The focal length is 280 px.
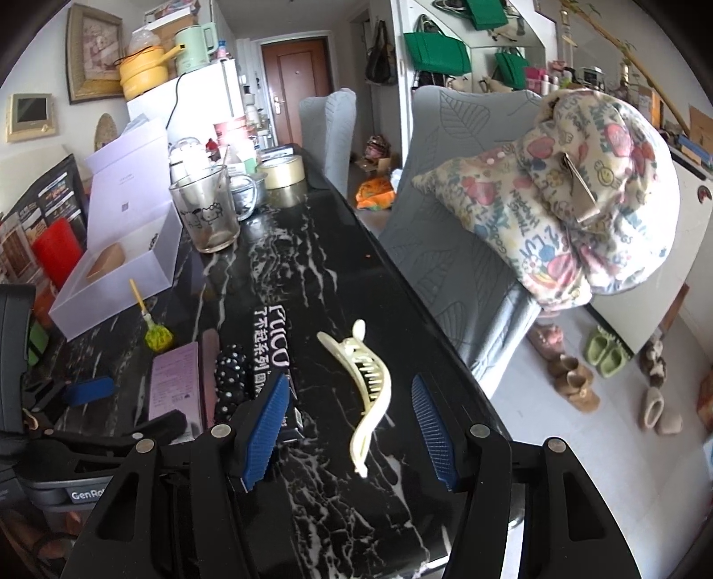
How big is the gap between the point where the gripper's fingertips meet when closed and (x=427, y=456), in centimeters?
7.4

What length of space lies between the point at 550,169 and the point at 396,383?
24.8cm

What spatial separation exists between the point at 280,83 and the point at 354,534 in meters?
4.214

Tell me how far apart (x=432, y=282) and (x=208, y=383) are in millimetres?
367

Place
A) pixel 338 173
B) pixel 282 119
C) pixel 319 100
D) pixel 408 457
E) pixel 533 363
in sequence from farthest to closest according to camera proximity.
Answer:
1. pixel 282 119
2. pixel 533 363
3. pixel 319 100
4. pixel 338 173
5. pixel 408 457

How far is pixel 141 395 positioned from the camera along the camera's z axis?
186mm

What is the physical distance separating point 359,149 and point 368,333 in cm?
308.8

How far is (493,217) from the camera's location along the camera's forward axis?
247 millimetres

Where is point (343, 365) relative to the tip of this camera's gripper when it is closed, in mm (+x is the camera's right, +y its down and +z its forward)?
(-6, 9, 71)

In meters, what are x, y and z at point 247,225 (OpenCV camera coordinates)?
(-0.165, -0.126, 0.405)

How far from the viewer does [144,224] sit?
0.408m

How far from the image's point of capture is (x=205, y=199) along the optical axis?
0.295 m

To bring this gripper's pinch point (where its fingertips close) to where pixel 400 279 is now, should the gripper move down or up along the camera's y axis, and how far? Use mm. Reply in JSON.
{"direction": "up", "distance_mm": 61}

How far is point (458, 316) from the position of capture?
0.382 meters

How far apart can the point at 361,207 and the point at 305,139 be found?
4.049 ft

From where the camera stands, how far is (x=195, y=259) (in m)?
0.347

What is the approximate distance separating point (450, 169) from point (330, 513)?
0.373 m

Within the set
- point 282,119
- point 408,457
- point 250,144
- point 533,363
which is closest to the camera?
point 408,457

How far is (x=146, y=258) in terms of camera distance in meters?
0.268

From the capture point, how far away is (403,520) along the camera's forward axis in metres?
0.116

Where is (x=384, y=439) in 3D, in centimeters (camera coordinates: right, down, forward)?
(2.1, 8.5, 15.6)

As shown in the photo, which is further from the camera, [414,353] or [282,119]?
[282,119]

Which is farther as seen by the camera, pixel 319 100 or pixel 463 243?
pixel 319 100

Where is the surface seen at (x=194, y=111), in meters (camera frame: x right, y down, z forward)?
(-0.638, -0.788, 0.777)

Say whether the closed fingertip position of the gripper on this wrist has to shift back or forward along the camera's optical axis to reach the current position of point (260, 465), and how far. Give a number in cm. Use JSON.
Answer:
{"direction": "back", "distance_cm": 5.9}

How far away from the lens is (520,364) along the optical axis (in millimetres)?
965

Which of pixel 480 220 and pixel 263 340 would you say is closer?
pixel 263 340
